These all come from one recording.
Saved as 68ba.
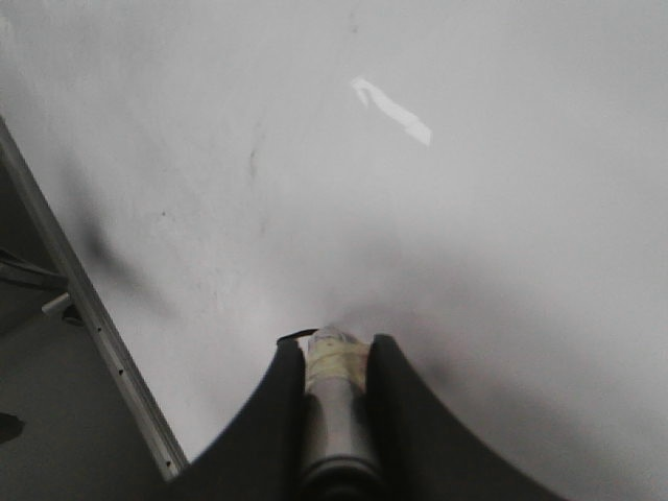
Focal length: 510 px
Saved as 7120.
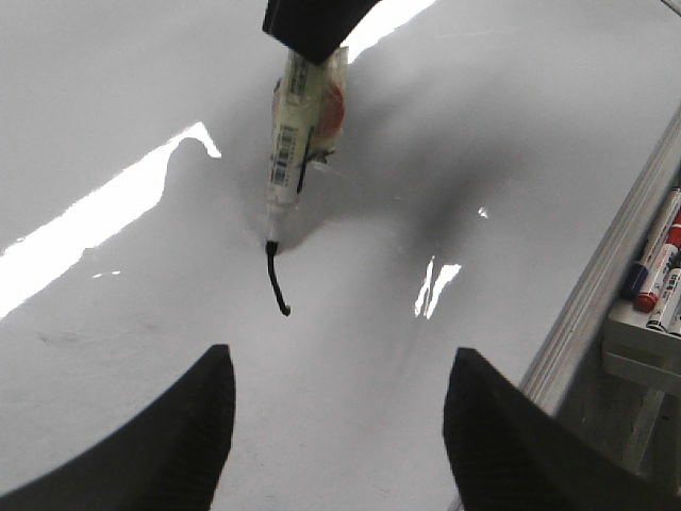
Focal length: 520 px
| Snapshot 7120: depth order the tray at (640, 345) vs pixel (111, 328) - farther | the tray at (640, 345) |
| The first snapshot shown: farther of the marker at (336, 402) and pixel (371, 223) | pixel (371, 223) |
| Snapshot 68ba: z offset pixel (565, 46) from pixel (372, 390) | 47 mm |
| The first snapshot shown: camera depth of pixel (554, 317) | 147 mm |
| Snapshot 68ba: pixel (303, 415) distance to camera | 89 mm |
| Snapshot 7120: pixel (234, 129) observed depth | 250 mm |
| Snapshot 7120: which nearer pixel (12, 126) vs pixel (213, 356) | pixel (213, 356) |
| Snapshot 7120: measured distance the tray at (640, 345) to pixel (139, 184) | 399 mm |
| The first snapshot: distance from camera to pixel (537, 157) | 149 mm |
